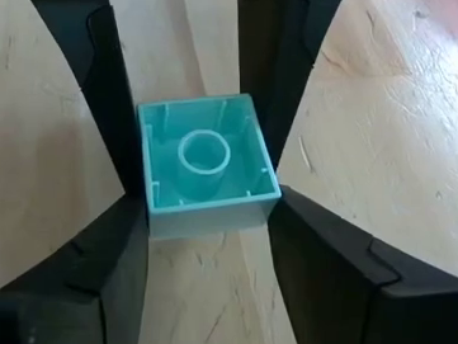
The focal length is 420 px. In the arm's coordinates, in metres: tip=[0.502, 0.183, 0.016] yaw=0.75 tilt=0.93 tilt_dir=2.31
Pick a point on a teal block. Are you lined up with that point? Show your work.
Teal block: pixel (211, 179)
Spot straight below the gripper: (216, 212)
Offset right in the image ≈ -0.002 m
Offset up in the image ≈ 0.003 m
Image right, in the arm's axes = (cos(yaw), sin(yaw)) = (cos(0.75), sin(0.75)) = (0.732, 0.682)
Image up, in the arm's axes = (-sin(yaw), cos(yaw)) = (-0.682, 0.732)
Move = offset right × image right + offset up × image up = -0.002 × (0.732, 0.682) + 0.003 × (-0.682, 0.732) = (-0.004, 0.001) m
Target = tip + move = (0.502, 0.183) + (-0.004, 0.001) = (0.498, 0.184) m
Length of the move = √((-0.004)² + 0.001²) = 0.004 m
Lined up (within 0.02 m)? 0.004 < 0.02, so yes
